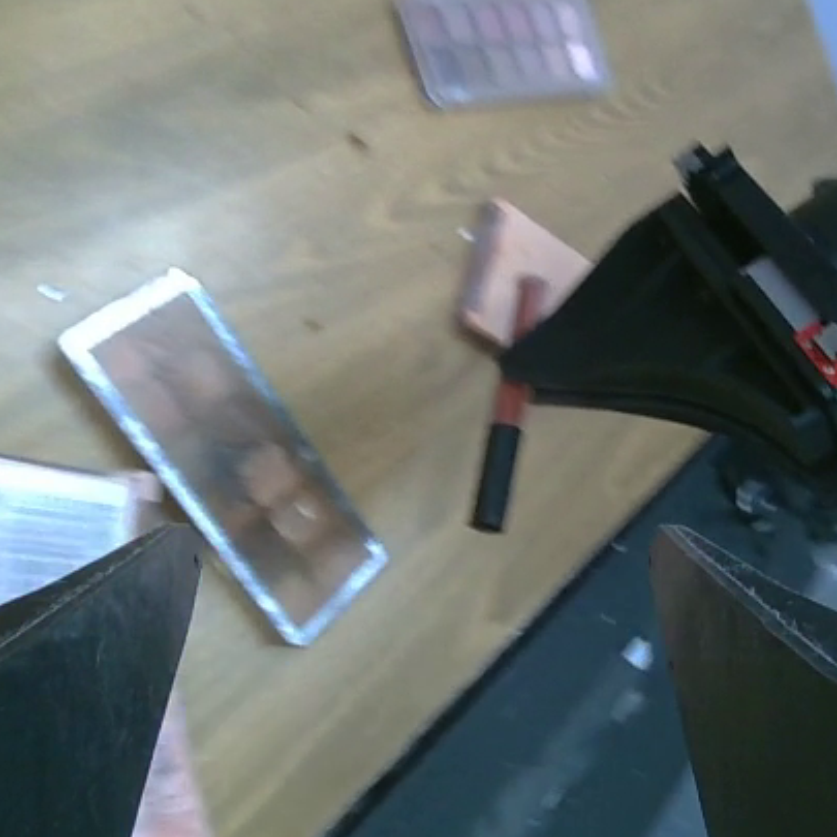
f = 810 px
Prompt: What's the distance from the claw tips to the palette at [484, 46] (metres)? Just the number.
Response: 0.318

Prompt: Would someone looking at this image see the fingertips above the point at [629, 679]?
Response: yes

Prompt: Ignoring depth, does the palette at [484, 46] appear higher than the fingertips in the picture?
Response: yes

